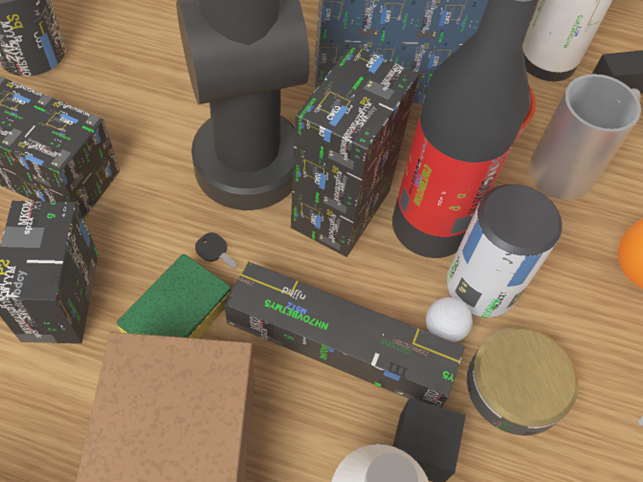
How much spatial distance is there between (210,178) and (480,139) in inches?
10.35

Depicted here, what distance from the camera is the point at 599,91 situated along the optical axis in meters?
0.671

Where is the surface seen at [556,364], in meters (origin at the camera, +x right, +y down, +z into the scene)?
(0.192, 0.101, 0.588)

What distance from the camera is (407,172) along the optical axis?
0.614 meters

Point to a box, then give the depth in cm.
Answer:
(35, 144), 61.3 cm

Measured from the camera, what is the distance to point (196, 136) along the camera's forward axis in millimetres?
687

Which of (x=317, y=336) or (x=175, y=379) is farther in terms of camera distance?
(x=317, y=336)

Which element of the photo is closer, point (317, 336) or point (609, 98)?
point (317, 336)

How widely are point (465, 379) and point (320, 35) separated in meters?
0.346

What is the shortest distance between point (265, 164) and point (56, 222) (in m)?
0.197

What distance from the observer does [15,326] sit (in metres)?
0.576

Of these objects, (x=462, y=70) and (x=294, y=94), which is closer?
(x=462, y=70)

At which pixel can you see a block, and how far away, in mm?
[627,68], 761 mm

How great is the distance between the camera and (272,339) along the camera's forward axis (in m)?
0.614

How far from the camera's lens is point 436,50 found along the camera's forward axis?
2.302 feet

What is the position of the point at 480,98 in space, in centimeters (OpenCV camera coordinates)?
(11.1, -9.9, 49.8)

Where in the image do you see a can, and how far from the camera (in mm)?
[503, 249], 543 mm

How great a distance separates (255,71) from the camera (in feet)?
1.784

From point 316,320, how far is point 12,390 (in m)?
0.259

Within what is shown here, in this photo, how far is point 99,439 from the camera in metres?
0.476
